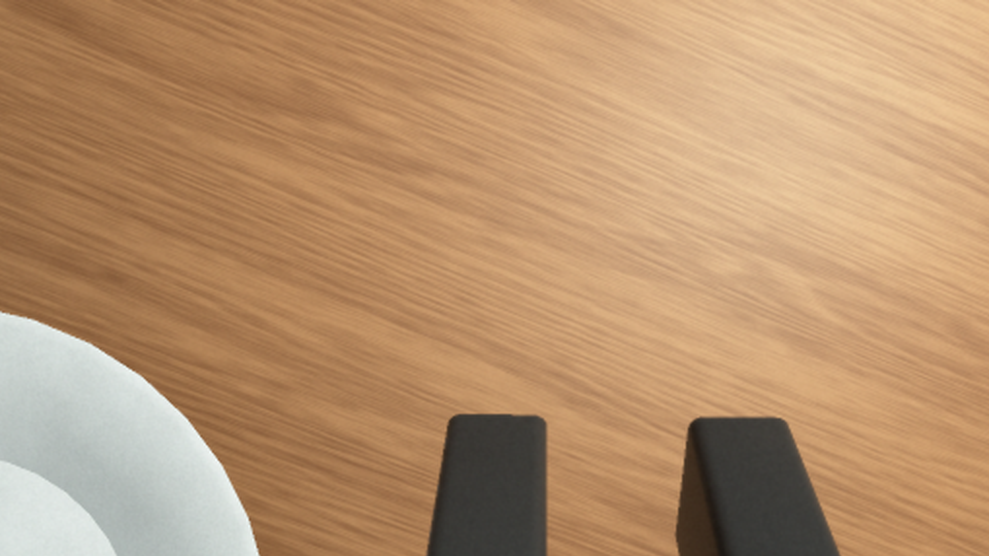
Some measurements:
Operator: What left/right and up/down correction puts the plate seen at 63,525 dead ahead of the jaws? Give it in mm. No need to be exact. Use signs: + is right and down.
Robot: -129, 73
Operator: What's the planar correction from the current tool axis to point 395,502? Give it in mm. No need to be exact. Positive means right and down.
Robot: -48, 78
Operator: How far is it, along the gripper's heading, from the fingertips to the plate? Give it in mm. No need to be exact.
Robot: 67
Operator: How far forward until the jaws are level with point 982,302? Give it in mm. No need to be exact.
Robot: 137
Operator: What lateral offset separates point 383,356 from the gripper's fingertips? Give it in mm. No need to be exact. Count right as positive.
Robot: -52
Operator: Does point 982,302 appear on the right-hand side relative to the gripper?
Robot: yes
